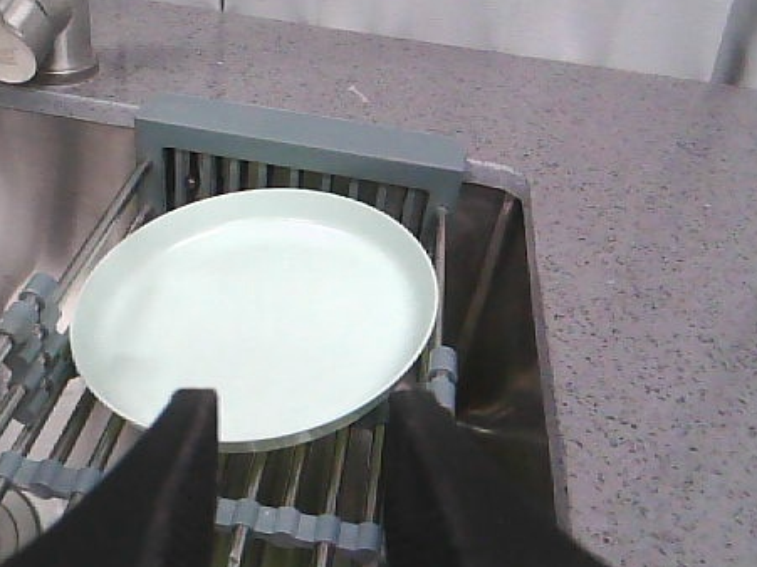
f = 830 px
| side shift to align with the drying rack (mm) | 24 to the left |
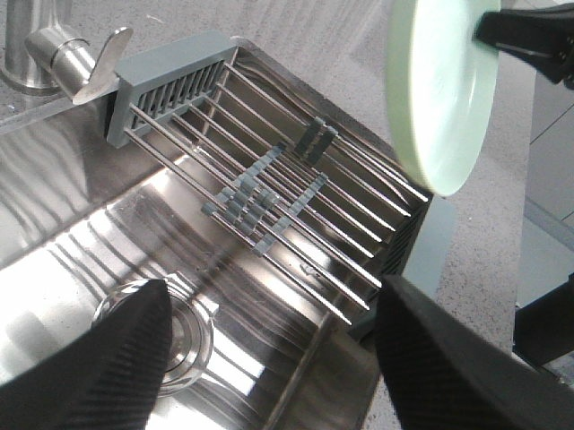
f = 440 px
| side shift to align with the faucet (mm) | 171 to the left |
